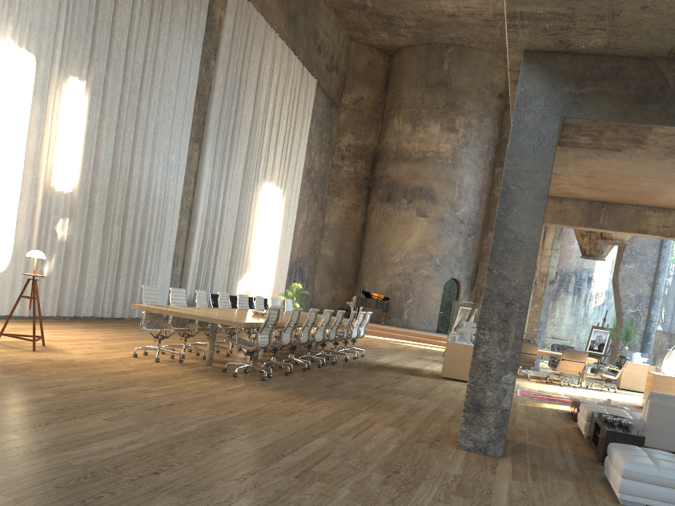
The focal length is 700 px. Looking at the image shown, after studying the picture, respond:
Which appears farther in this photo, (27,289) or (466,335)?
(466,335)

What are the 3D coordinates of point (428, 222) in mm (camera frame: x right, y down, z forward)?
(3620, -1153, 28356)

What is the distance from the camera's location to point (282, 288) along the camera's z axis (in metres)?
25.3

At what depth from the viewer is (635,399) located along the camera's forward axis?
15.3 metres

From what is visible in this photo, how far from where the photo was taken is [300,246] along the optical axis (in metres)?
27.2

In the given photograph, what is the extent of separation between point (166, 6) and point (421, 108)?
14.8m

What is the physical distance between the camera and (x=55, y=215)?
12.9 m

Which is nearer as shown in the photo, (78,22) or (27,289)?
(27,289)

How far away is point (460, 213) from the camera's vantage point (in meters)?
28.6

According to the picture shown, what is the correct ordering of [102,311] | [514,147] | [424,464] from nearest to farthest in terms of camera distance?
[424,464]
[514,147]
[102,311]

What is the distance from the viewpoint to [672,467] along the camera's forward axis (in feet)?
17.8

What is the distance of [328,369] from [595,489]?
6595mm

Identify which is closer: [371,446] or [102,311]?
[371,446]

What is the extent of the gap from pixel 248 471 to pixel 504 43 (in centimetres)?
2587

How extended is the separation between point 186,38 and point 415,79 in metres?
14.1

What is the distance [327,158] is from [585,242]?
1106 centimetres

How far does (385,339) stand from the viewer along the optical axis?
23.8m

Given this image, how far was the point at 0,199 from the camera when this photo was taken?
1159 centimetres

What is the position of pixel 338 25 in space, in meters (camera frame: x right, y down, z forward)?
(0.02, -8.59, 28.20)

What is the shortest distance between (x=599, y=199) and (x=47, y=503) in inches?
486

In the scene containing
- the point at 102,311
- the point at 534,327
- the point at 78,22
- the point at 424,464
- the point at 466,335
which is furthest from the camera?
the point at 466,335

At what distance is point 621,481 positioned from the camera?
5460 mm

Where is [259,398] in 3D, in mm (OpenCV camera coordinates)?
(-892, 1662, 7927)
